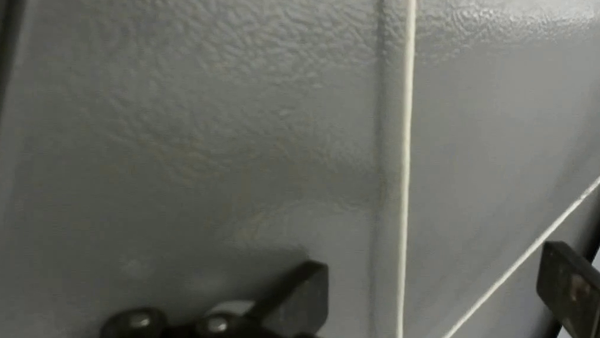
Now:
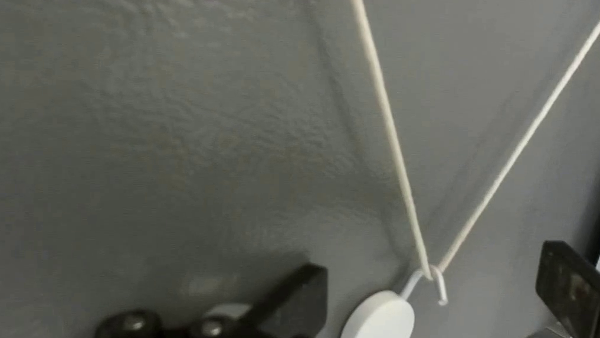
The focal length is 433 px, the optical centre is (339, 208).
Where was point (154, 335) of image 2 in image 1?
on the gripper
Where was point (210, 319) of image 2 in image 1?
on the gripper
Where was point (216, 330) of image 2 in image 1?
on the gripper
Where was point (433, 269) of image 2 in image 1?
out of view
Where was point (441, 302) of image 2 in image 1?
out of view
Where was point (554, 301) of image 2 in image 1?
on the gripper
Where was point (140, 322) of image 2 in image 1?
on the gripper
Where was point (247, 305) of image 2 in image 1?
on the gripper
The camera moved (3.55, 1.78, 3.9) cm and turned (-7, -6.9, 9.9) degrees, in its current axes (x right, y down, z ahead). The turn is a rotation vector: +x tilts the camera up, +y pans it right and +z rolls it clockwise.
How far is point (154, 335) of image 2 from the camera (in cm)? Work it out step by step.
Same point in image 1: it moves with the camera, so can't triangulate
Depth ≈ 9.9 cm
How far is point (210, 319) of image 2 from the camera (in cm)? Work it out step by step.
Same point in image 1: it moves with the camera, so can't triangulate
Depth ≈ 10.9 cm
